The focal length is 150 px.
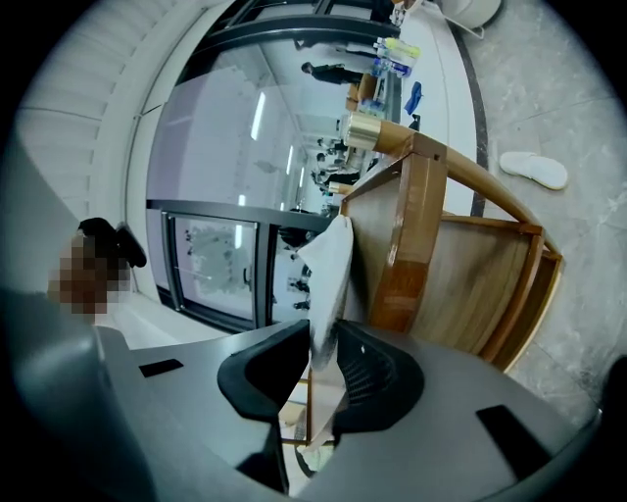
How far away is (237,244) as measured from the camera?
0.84 meters

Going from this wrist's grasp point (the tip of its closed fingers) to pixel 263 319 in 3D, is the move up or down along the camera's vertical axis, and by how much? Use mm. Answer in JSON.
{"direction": "down", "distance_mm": 442}

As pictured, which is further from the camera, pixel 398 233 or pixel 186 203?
pixel 186 203

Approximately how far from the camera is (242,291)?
93.2 centimetres

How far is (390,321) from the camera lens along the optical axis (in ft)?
0.31

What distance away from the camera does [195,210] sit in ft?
2.40

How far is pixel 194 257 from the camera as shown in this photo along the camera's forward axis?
0.88 m

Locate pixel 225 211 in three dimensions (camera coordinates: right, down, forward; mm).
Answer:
(-523, -206, 730)

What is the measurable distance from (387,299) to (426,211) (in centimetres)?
6.0

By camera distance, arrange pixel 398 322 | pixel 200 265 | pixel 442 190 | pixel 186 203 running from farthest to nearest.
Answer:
pixel 200 265
pixel 186 203
pixel 398 322
pixel 442 190

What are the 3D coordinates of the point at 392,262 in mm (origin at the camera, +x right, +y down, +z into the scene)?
(46, 9, 87)

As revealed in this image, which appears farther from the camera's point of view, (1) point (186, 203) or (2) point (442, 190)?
(1) point (186, 203)

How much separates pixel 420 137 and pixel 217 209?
940mm

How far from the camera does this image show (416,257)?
0.07 metres

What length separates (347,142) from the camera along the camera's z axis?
0.08m

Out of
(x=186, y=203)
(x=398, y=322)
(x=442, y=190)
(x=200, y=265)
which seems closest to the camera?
(x=442, y=190)

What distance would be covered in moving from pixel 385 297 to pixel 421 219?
2.15 inches

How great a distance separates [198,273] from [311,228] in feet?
3.04

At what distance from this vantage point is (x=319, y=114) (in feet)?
12.51

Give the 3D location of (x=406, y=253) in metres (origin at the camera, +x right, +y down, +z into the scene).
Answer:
(0.048, 0.003, 0.074)

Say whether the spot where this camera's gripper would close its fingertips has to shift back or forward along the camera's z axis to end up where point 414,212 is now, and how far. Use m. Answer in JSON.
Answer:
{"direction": "back", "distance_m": 0.032}

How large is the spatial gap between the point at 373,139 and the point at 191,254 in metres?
1.26

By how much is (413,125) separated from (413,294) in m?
0.76

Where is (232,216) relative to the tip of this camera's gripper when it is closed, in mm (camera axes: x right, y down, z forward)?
(-472, -230, 629)

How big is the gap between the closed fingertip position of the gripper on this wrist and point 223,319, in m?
1.26

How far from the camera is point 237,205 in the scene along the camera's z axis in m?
0.72
